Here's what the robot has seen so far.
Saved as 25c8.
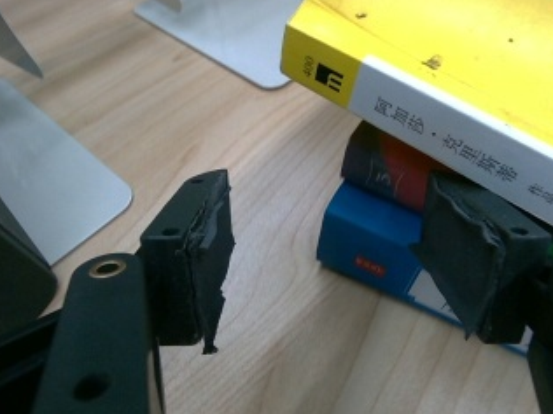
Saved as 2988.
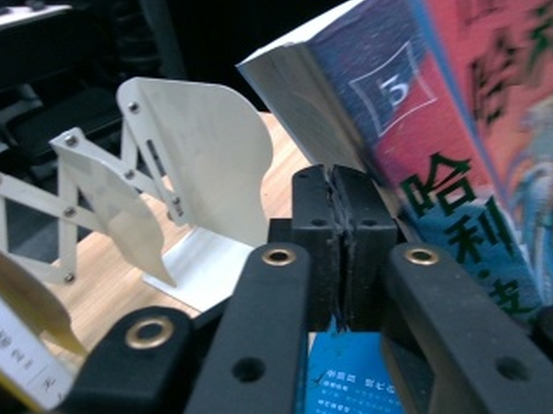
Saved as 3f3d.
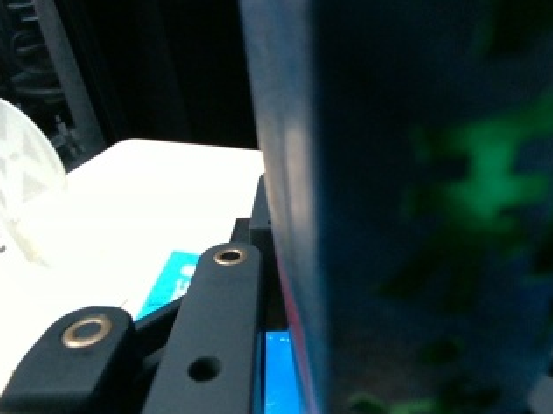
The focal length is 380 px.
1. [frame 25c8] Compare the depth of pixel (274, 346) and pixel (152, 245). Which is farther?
It would be pixel (274, 346).
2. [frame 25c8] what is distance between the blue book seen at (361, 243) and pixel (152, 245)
That's roughly 7.0 centimetres.
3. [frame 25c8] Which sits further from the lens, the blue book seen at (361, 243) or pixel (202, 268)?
That would be the blue book seen at (361, 243).
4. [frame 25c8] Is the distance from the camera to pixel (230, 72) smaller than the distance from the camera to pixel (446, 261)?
No.
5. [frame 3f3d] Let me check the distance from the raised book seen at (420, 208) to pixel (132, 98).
162.4 centimetres or so.
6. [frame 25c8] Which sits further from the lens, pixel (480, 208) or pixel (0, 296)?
Farther: pixel (0, 296)
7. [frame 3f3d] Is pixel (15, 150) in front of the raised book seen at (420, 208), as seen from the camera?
No.
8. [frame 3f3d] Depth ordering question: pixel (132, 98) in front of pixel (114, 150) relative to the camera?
No.
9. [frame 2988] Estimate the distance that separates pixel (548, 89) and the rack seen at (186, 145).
Somewhere around 28.8 centimetres.
